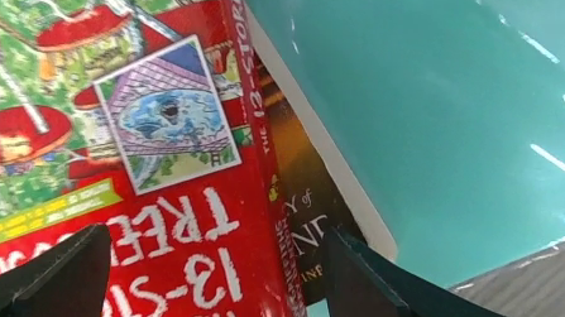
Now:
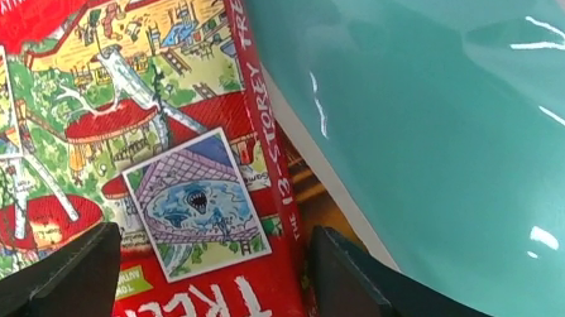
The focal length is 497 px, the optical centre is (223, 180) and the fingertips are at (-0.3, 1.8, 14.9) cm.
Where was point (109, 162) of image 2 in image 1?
[80, 71]
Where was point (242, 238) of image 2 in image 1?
[212, 148]
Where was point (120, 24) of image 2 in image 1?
out of view
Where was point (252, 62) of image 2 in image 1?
out of view
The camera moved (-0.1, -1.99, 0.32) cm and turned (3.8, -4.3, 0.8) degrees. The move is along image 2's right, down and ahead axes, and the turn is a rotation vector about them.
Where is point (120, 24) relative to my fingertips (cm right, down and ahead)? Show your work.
Match in image 1: out of view, so can't triangulate
Depth by eye ~ 14.5 cm
Right of the camera = (x - centre x) * depth / focal length = (120 - 223) * 14.5 / 497 = -3.0 cm
Down from the camera = (y - centre y) * depth / focal length = (24 - 180) * 14.5 / 497 = -4.6 cm
Offset = (right, down, depth) - fingertips = (-3.0, -4.6, 14.5) - (-0.3, 1.8, 14.9) = (-2.7, -6.4, -0.4) cm
Would the fingertips close on that exact spot? no
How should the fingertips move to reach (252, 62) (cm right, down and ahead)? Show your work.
Match in image 1: out of view, so can't triangulate
Depth by eye ~ 14.3 cm
Right of the camera = (x - centre x) * depth / focal length = (252 - 223) * 14.3 / 497 = 0.8 cm
Down from the camera = (y - centre y) * depth / focal length = (62 - 180) * 14.3 / 497 = -3.4 cm
Offset = (right, down, depth) - fingertips = (0.8, -3.4, 14.3) - (-0.3, 1.8, 14.9) = (1.1, -5.2, -0.6) cm
Would the fingertips close on that exact spot? no
